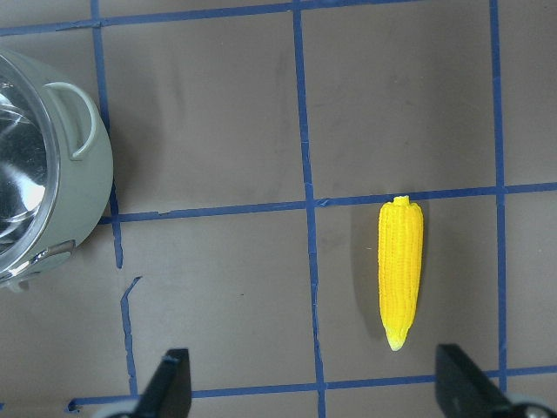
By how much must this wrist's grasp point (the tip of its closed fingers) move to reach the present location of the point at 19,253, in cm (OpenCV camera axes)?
(-25.5, -1.7, 21.5)

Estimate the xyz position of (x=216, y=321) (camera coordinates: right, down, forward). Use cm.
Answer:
(-8.1, 14.2, 51.6)

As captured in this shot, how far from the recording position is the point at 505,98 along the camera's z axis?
48.7cm

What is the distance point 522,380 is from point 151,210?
522mm

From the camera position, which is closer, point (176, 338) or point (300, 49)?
point (300, 49)

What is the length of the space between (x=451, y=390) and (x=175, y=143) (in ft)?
1.414

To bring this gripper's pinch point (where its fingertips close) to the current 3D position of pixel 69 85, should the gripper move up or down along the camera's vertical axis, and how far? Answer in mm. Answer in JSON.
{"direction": "up", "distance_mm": 172}

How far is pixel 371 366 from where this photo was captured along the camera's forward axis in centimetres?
51.9

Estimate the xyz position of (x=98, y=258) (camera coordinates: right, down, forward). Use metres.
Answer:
(-0.228, 0.060, 0.510)

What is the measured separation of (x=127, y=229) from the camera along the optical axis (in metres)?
0.506

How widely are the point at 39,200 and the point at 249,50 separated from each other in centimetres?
29.9

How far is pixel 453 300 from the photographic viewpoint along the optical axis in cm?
51.1

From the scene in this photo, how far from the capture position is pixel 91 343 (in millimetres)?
520

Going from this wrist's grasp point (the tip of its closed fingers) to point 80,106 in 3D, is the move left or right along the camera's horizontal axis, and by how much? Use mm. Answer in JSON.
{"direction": "left", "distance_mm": 207}

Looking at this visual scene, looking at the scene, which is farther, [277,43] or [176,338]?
[176,338]

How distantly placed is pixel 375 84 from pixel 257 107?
0.145 meters

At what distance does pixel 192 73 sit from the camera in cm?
48.8

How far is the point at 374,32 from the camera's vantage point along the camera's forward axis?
48.1 cm

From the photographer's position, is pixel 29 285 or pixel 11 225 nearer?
pixel 11 225

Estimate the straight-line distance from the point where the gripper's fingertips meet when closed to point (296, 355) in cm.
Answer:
38.1

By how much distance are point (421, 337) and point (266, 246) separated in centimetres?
23.0

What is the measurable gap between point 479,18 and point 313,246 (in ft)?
1.105

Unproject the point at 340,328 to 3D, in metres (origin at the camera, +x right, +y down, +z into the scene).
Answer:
(0.078, 0.151, 0.515)

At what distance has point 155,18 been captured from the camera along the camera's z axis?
0.483 meters

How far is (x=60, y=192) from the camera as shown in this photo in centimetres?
37.2
